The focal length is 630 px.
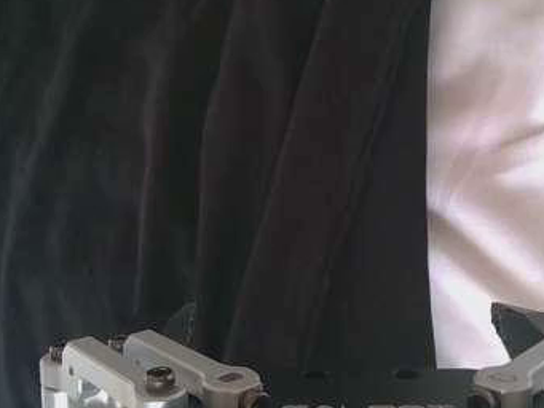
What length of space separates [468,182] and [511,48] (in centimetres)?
6.6

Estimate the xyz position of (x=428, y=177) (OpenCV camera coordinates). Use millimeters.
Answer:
(69, -12, 270)

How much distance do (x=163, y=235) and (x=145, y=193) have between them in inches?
1.10

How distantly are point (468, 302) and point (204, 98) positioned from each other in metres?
0.183

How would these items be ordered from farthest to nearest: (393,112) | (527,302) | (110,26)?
(110,26)
(393,112)
(527,302)

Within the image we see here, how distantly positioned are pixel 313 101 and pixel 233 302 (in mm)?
103

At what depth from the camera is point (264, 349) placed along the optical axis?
0.896ft

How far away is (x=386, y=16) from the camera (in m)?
0.290

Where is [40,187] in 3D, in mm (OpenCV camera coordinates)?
(-143, -11, 398)

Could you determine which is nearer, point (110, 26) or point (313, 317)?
point (313, 317)

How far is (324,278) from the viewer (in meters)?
0.269

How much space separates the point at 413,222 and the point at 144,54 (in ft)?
0.705

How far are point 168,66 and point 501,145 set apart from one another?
0.667ft

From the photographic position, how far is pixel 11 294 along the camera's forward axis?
38.5cm

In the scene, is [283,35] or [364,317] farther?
[283,35]

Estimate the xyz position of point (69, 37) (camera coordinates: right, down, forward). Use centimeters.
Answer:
(-13.6, -11.3, 42.5)

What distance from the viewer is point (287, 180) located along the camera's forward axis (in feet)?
0.936

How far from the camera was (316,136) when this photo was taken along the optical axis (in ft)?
0.934

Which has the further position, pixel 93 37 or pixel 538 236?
pixel 93 37

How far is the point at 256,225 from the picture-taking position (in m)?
0.304

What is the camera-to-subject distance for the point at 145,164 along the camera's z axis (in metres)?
0.355

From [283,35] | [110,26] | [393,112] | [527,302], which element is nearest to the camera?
[527,302]

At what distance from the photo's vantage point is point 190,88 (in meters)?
0.357
